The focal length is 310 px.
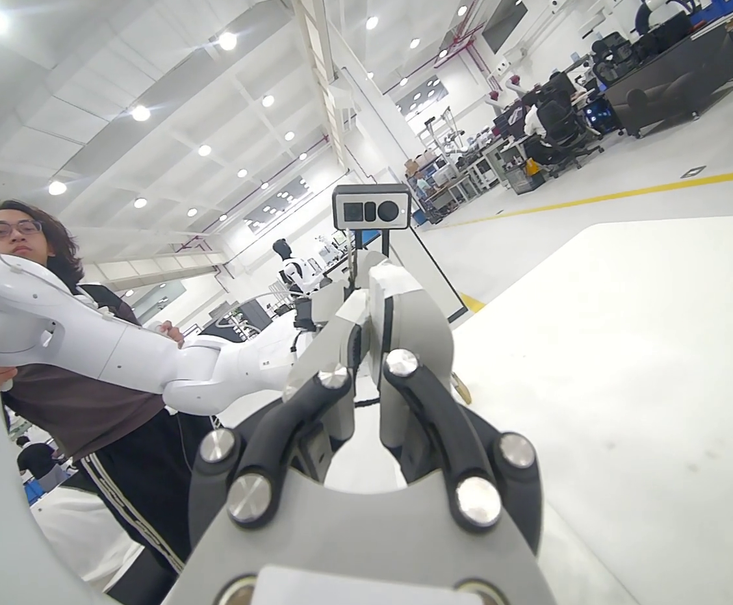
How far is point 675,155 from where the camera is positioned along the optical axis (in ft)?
7.87

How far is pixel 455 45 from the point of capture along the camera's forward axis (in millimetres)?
6561

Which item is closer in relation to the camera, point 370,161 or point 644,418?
point 644,418

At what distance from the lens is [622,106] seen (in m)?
3.33

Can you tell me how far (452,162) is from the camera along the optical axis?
21.401 feet

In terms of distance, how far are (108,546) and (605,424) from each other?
72.83 inches

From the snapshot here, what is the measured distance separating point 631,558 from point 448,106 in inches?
321.30

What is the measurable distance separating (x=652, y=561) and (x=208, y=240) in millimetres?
8302

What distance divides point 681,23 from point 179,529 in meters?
4.77

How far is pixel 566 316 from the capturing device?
0.48 metres

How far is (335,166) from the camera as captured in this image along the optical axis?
7.02 meters

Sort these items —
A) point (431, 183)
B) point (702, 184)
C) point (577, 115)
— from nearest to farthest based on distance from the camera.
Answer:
point (702, 184) → point (577, 115) → point (431, 183)

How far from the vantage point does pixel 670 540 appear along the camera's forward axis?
0.20 metres

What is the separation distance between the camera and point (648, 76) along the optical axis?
2814 mm

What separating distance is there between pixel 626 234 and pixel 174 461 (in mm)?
1182

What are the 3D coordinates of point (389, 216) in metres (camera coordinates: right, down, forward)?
(0.023, -0.070, 0.253)

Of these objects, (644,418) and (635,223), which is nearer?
(644,418)

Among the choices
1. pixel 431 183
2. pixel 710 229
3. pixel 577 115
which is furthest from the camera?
pixel 431 183

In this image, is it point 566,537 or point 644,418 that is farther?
point 644,418

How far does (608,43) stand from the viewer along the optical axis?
3.22 meters

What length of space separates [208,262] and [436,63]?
695.7 cm

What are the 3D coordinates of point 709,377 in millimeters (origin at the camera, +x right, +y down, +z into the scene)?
(311, 69, 267)

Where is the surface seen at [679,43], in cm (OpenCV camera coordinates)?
(276.7, -227.9, 238.4)
